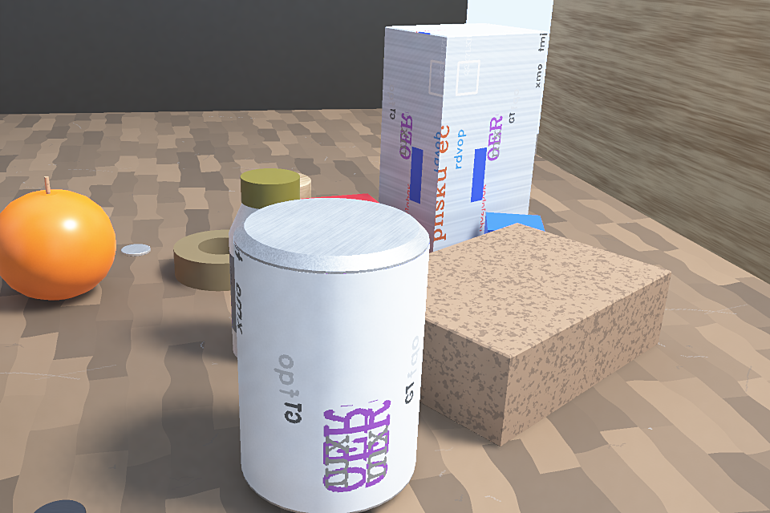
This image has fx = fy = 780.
[request] What's the distance from my viewpoint to the coin at x=135, y=250? [inches] Tell me briefly.
[reply] Somewhere near 21.8 inches.
[request] what depth is the can at x=330, y=351 at
[inches] Tell me briefly.
[reply] The depth is 10.8 inches.
[request] How far is the can at x=330, y=351 away from the point at x=636, y=317? [inches] Tell me briefly.
[reply] roughly 8.4 inches
[request] Taking depth into account, what's the distance between the box at x=530, y=325 and the coin at x=135, y=250? [inches] Tell me briefly.
[reply] Around 12.2 inches, point to point.
[request] The box at x=530, y=325 — depth? [inches] Tell me briefly.
[reply] The depth is 14.3 inches.
[request] What's the range from the camera to the point at x=63, y=28? [inches] Tell me briefly.
[reply] The depth is 37.1 inches.
[request] distance camera the point at x=768, y=100
[inches] Tell me briefly.
[reply] 29.0 inches, roughly.
[request] Going by depth from the camera, is the point at x=636, y=317 the nearer one relative to the point at x=29, y=462?
[reply] Nope
